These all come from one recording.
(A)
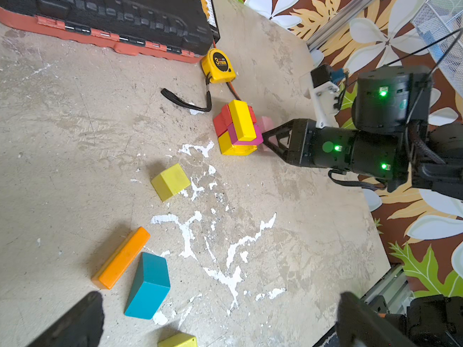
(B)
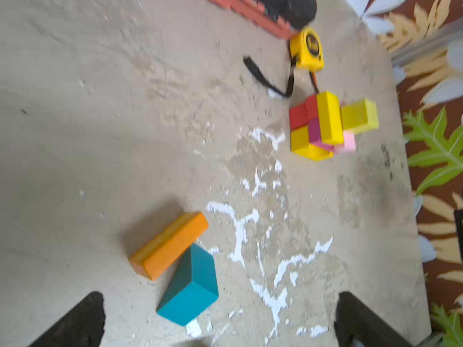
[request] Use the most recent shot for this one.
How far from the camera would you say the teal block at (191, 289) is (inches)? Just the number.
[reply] 7.0
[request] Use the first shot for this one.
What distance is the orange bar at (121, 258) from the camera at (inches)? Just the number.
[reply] 8.5
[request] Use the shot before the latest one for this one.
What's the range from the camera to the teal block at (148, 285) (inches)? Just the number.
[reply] 8.9
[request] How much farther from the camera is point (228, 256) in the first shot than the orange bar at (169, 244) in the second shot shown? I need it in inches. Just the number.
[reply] 6.4
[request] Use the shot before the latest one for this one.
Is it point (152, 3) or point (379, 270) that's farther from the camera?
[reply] point (379, 270)
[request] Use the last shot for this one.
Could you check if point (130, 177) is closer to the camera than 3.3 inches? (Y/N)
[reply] N.
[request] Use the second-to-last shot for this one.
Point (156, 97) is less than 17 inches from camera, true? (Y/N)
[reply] Y.
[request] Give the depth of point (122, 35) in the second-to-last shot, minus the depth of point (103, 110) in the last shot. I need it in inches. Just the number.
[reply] 4.4
